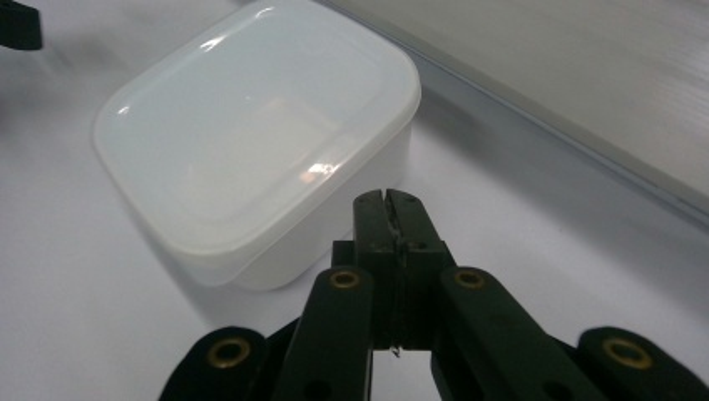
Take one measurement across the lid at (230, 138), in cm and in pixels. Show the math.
Physical size ≈ 12.2 cm
Endpoints: (140, 213), (364, 30)
Size in the image = √((364 - 140)² + (213 - 30)²) = 289 px
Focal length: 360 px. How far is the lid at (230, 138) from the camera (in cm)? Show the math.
Depth = focal length · physical size / size in the image = 360 · 12.2 / 289 = 15.2 cm
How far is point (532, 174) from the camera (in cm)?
19.6
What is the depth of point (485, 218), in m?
0.186
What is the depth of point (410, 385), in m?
0.153
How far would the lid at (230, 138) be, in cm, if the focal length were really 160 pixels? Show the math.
Depth = focal length · physical size / size in the image = 160 · 12.2 / 289 = 6.8 cm
